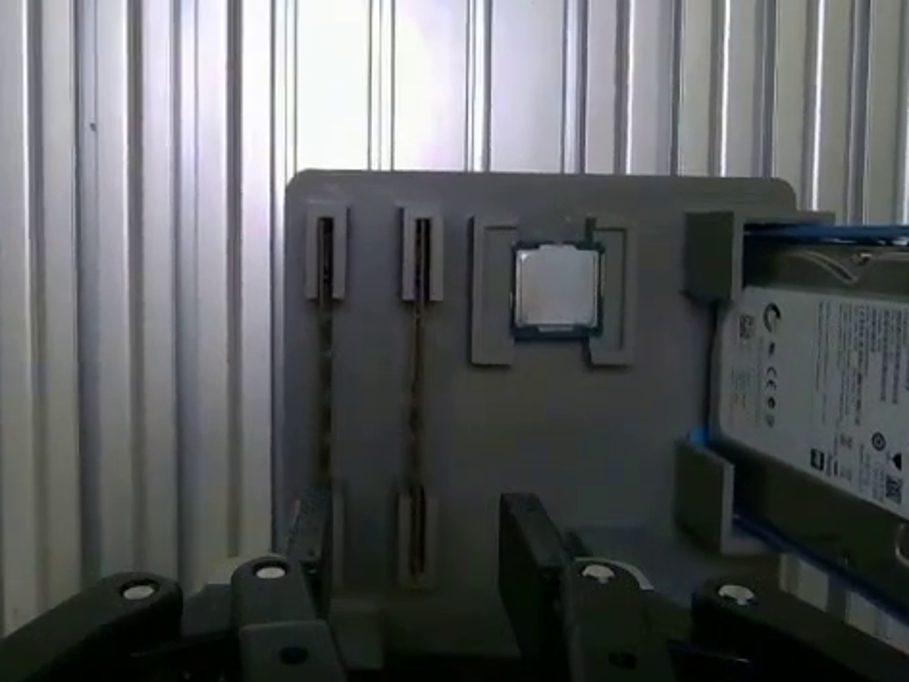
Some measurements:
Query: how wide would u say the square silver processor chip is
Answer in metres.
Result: 0.033 m
